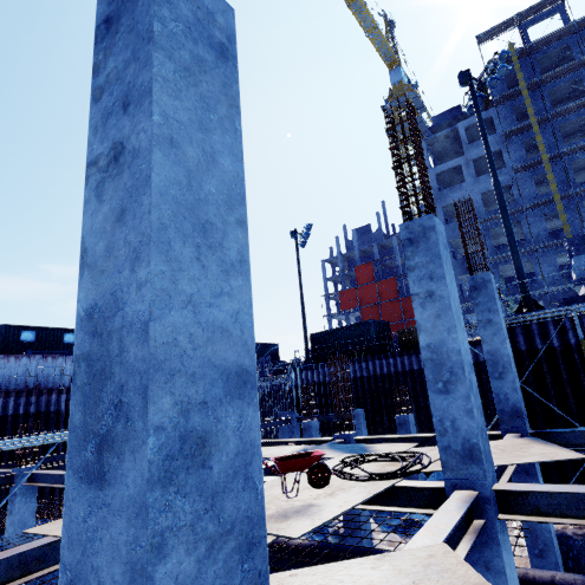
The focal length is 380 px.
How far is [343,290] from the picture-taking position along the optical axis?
234ft

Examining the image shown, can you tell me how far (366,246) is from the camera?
72.0 metres

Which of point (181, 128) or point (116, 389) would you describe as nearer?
point (116, 389)

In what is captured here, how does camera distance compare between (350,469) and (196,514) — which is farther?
(350,469)

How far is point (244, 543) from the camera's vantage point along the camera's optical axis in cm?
170

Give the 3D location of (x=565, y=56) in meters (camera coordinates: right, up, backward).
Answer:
(28.03, 24.27, -35.92)

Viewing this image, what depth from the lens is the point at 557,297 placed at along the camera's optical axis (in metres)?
31.7

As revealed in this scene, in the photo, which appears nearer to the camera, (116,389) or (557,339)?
(116,389)

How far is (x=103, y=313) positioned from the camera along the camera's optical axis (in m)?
1.81

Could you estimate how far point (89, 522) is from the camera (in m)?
1.61

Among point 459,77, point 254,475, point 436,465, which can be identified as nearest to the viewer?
point 254,475

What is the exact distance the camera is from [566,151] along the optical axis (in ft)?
103

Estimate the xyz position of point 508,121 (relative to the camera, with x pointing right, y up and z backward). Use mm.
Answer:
(22075, 17471, -36335)

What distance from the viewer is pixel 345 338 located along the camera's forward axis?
2803cm

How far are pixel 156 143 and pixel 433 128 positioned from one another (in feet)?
170

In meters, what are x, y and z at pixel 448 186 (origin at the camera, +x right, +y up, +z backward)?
(19.09, 12.98, -44.30)

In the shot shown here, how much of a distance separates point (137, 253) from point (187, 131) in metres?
0.72

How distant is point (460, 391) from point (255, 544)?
4.49m

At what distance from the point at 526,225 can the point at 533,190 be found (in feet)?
11.1

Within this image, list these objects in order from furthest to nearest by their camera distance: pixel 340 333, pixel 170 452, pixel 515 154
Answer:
pixel 515 154, pixel 340 333, pixel 170 452

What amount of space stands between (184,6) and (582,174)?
151 ft

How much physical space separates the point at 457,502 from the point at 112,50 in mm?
5705

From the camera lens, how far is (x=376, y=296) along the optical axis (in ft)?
219
